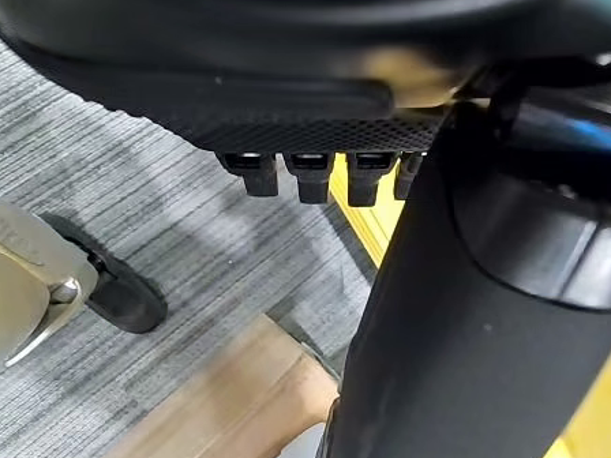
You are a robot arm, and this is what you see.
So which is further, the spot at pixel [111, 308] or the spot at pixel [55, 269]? spot at pixel [111, 308]
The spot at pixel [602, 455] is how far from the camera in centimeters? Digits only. 59.5
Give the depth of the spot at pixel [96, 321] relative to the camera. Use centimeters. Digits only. 56.1
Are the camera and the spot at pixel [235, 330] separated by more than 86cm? no
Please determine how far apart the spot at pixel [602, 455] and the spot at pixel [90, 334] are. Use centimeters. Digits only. 77.3
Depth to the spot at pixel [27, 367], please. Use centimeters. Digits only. 54.8
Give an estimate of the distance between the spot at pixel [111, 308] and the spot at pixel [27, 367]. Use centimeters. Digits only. 13.2
